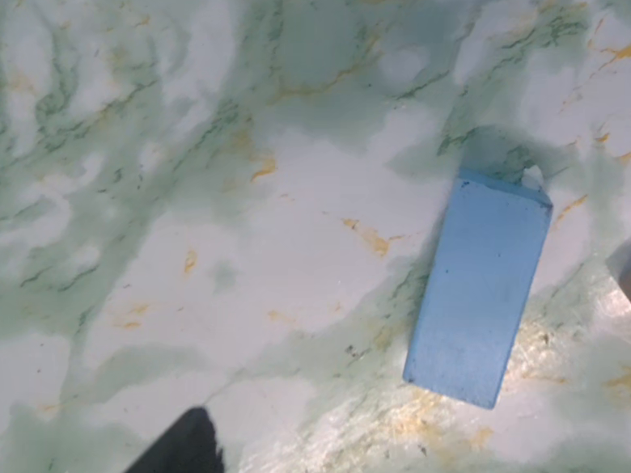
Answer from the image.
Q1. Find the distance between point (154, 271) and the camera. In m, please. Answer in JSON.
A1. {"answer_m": 0.191}

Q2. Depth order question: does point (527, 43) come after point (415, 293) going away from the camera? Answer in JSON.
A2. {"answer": false}

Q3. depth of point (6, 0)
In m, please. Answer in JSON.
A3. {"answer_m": 0.179}

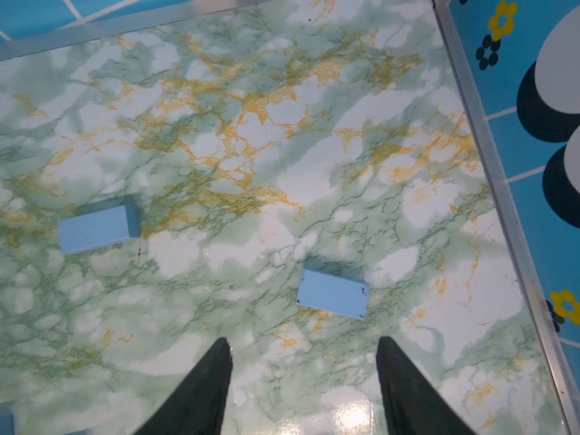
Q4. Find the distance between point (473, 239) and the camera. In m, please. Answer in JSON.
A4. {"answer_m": 0.232}

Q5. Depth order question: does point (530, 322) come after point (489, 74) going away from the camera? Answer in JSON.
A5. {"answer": false}

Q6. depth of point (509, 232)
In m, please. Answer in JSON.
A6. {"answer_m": 0.236}

